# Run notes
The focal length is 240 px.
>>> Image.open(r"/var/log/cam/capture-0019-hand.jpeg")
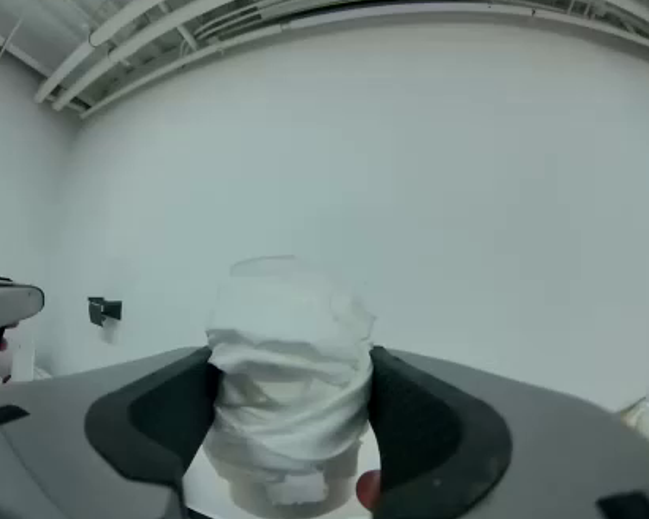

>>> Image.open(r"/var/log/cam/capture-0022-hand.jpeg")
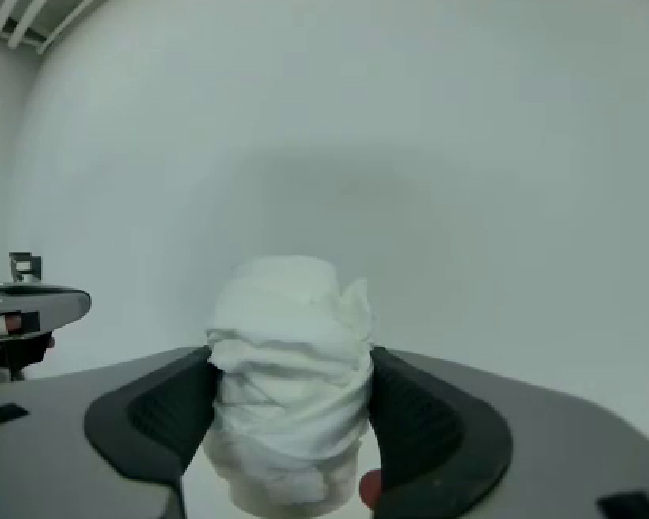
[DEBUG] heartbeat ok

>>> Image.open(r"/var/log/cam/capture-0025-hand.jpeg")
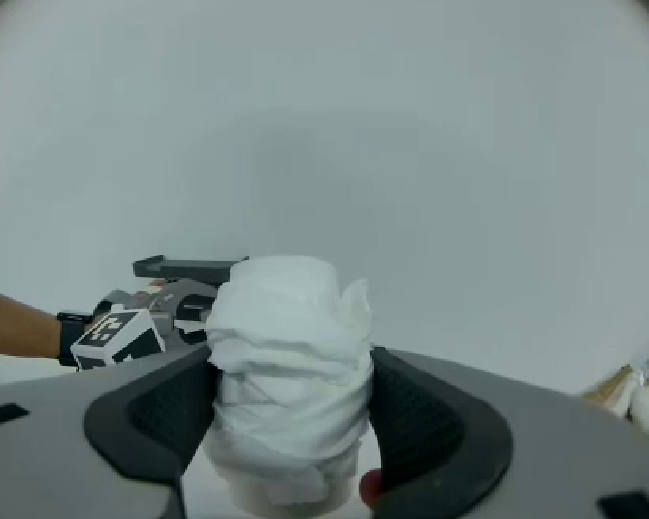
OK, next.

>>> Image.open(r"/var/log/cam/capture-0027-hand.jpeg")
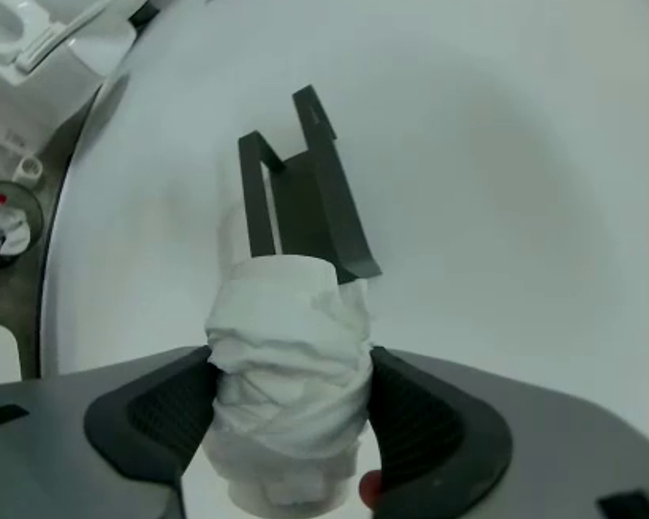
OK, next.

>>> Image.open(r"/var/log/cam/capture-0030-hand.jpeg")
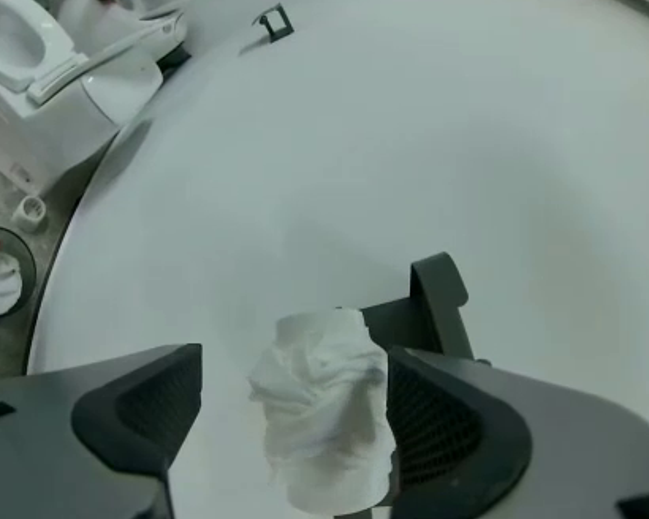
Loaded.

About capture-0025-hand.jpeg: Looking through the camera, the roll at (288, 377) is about eight centimetres away.
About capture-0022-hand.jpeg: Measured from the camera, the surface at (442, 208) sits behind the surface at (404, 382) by twenty-four centimetres.
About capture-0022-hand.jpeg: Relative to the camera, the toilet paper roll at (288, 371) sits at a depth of nine centimetres.
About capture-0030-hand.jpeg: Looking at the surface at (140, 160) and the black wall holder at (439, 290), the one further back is the surface at (140, 160).
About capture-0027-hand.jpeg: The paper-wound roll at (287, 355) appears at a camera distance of eight centimetres.
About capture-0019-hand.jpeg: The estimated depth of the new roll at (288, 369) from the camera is eight centimetres.
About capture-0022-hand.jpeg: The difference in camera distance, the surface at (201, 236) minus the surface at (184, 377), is thirty-two centimetres.
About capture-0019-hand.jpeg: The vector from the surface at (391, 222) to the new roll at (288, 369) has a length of seventy-four centimetres.
